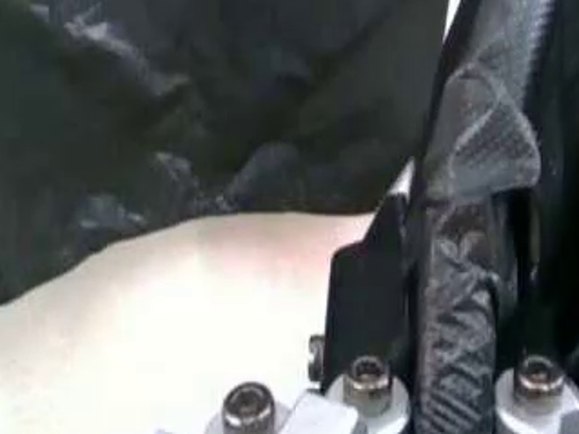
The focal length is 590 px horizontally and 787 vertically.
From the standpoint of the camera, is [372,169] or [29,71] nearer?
[29,71]

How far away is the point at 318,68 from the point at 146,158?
0.375 feet

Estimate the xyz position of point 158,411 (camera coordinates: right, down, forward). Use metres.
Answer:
(-0.098, 0.111, 0.459)

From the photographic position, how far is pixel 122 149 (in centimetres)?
34.9

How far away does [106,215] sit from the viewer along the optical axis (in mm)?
351

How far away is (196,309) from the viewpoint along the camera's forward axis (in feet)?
1.458

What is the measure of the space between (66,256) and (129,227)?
0.040 m

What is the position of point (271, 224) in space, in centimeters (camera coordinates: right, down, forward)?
(-1.3, 0.4, 44.3)

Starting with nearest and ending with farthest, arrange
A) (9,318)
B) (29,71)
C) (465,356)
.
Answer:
(465,356) → (29,71) → (9,318)

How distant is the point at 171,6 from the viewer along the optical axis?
0.342m

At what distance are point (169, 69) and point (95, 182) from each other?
0.209ft

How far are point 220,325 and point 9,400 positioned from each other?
0.469 ft

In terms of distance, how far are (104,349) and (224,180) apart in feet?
0.420

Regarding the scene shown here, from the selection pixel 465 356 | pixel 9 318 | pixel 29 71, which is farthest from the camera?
pixel 9 318

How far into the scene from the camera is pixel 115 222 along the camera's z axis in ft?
1.172

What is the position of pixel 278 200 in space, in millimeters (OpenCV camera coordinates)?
(-7, -8, 409)

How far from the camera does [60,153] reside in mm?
321

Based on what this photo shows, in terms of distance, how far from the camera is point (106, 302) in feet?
1.370

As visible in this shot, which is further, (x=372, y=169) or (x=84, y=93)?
(x=372, y=169)

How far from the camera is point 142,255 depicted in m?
0.416

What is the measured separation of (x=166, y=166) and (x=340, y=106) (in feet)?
0.378

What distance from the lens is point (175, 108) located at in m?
0.363
